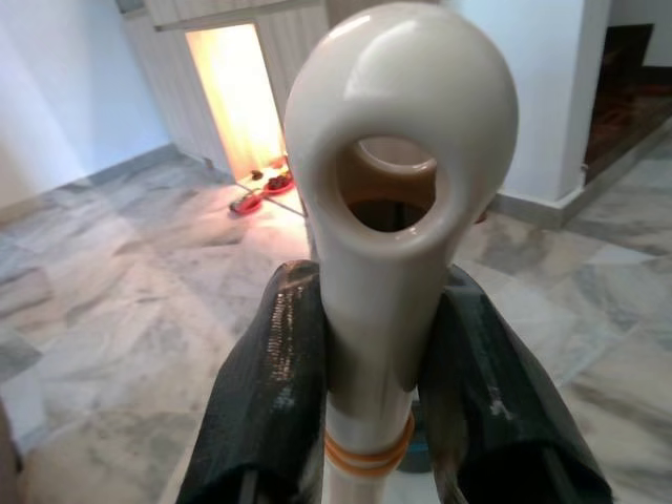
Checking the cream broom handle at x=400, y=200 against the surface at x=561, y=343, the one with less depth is the cream broom handle at x=400, y=200.
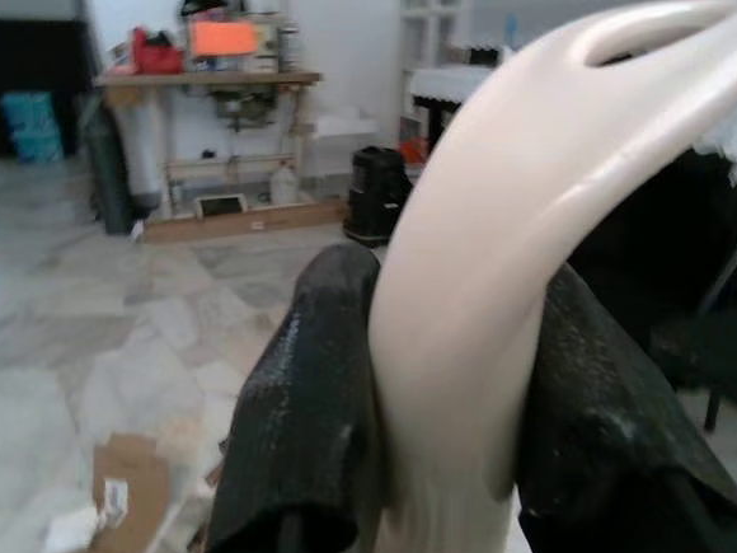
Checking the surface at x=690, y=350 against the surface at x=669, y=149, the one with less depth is the surface at x=669, y=149.
